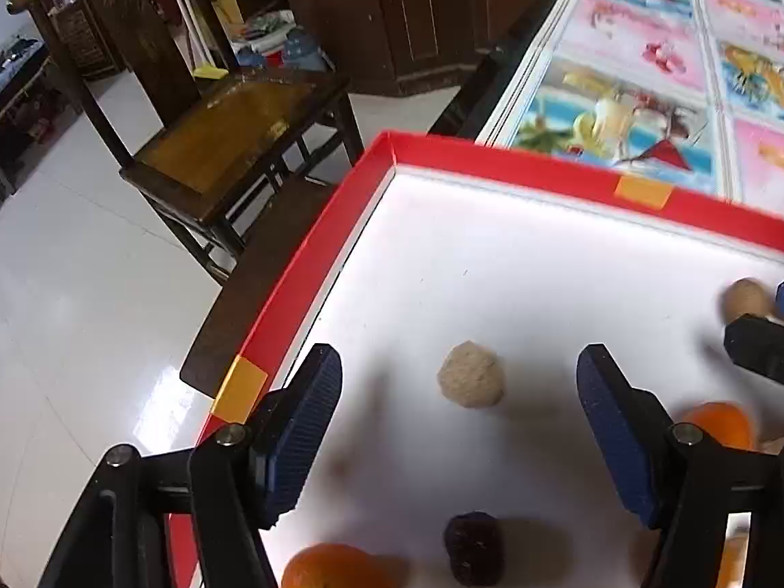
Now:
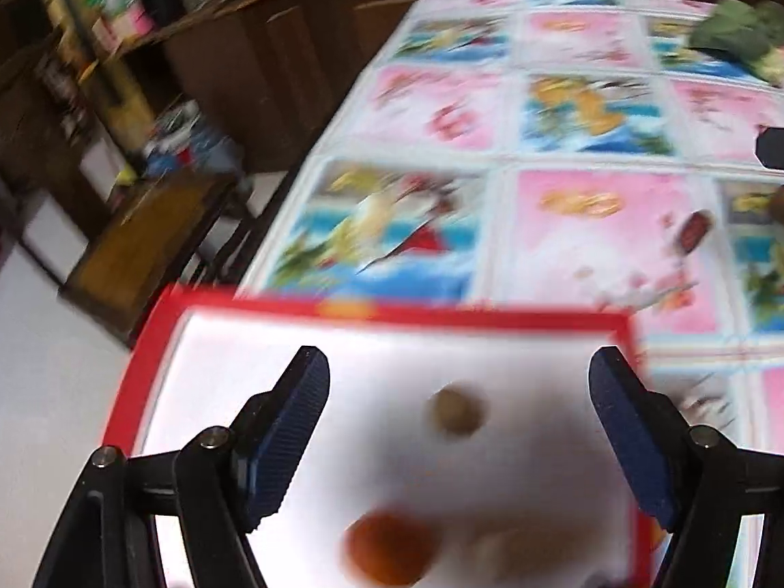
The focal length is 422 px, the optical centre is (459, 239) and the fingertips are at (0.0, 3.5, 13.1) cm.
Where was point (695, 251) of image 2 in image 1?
out of view
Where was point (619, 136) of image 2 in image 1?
out of view
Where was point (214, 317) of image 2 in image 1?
[431, 178]
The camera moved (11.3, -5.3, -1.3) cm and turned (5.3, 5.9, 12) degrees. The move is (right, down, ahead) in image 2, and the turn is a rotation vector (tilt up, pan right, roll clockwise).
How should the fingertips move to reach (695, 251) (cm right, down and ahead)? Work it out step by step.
Match in image 1: out of view, so can't triangulate
Depth: about 23.1 cm
Right of the camera: about 14.6 cm
Down from the camera: about 0.7 cm
Offset = (right, down, depth) - fingertips = (14.6, 0.7, 23.1) - (0.0, 3.5, 13.1) = (14.6, -2.8, 10.0) cm
Between the fingers? no
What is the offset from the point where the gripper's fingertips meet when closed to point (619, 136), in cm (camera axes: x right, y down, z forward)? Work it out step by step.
Match in image 1: out of view, so can't triangulate
Depth: about 30.9 cm
Right of the camera: about 12.6 cm
Down from the camera: about -8.1 cm
Offset = (right, down, depth) - fingertips = (12.6, -8.1, 30.9) - (0.0, 3.5, 13.1) = (12.6, -11.6, 17.8) cm
Between the fingers? no
